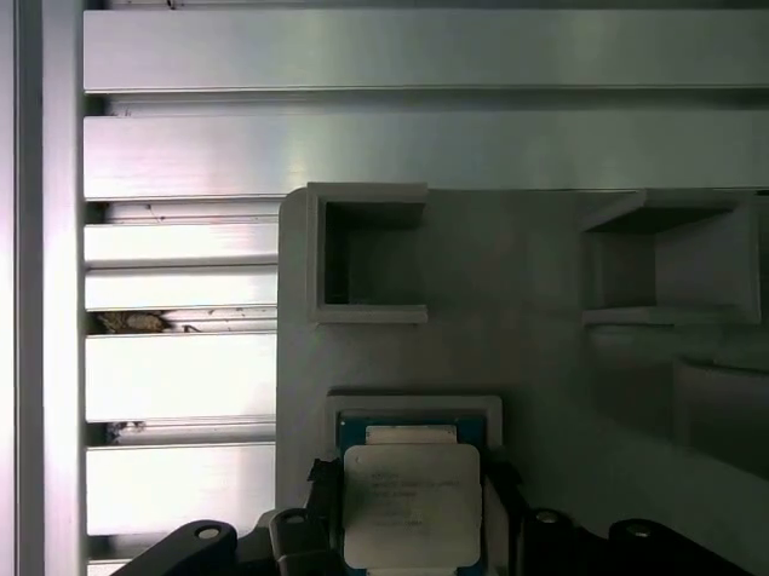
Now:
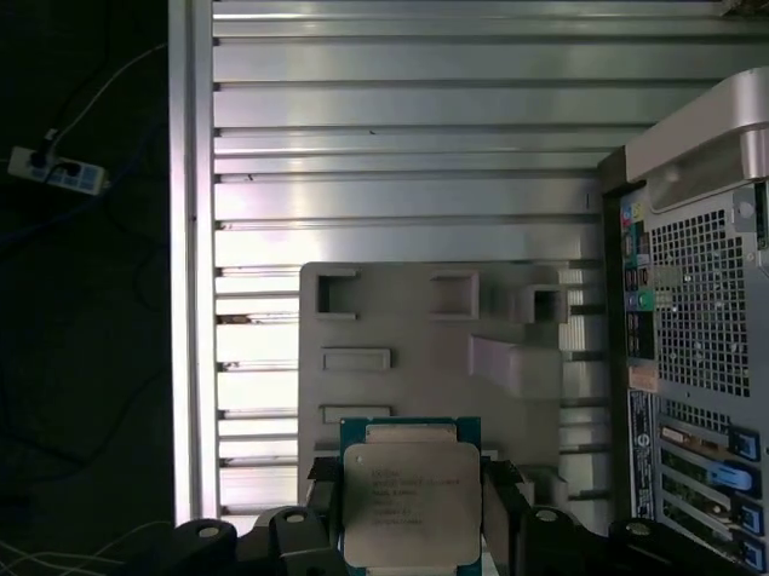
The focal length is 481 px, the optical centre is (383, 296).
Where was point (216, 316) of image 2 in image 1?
[86, 311]
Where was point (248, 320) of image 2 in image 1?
[166, 323]
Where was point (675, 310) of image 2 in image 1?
out of view
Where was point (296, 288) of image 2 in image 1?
[270, 250]
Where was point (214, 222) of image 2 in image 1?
[86, 100]
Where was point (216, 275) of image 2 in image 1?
[86, 218]
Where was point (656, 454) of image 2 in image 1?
out of view
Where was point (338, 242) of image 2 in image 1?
[369, 144]
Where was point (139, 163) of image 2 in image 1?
hidden
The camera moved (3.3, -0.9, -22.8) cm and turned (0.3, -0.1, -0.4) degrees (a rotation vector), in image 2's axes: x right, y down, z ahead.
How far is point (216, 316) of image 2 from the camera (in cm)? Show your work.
Match in image 1: (86, 311)
Lens distortion: small
With the camera's turn undone = (86, 311) rotated by (-0.3, 0.1, 0.4) degrees = (87, 311)
Parallax in x = 87 − 216 = -129 px
Pixels from centre = 87 − 383 = -296 px
Depth = (focal length × move right − pixels from centre × move ahead) ÷ parallax = (481 × 3.3 − (-296) × (-22.8)) ÷ (-129) = (1587.3 − 6748.8) ÷ (-129) = -5161.5 ÷ (-129) = 40.0 cm
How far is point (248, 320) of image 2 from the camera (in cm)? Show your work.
Match in image 1: (166, 323)
Lens distortion: small
With the camera's turn undone = (166, 323) rotated by (-0.3, 0.1, 0.4) degrees = (167, 324)
Parallax in x = 167 − 248 = -81 px
Pixels from centre = 167 − 383 = -216 px
Depth = (focal length × move right − pixels from centre × move ahead) ÷ parallax = (481 × 3.3 − (-216) × (-22.8)) ÷ (-81) = (1587.3 − 4924.8) ÷ (-81) = -3337.5 ÷ (-81) = 41.2 cm
